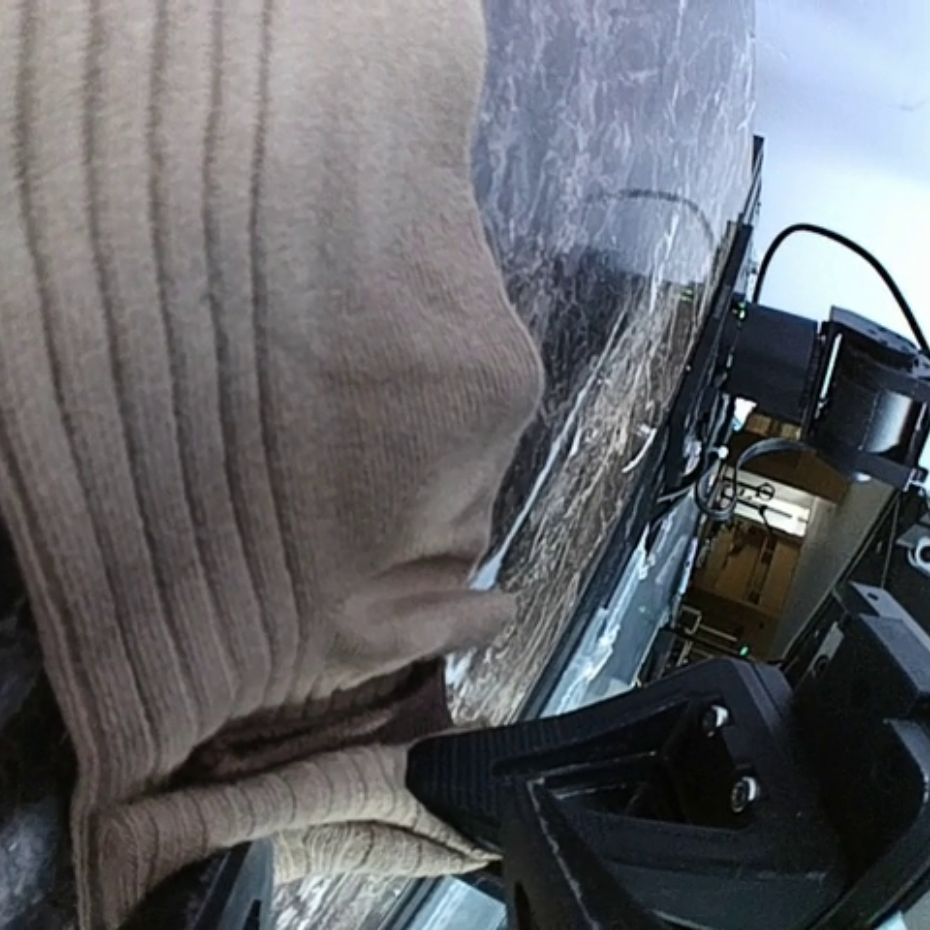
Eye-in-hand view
Depth-wise, along the approach, the tan ribbed knit sock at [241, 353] lies in front of the fingers by 0.008 metres.
To point right at the tan ribbed knit sock, the image-frame shift for the gripper is up.
Lining my fingers up with the tan ribbed knit sock takes a sideways move of 0.017 metres to the left.
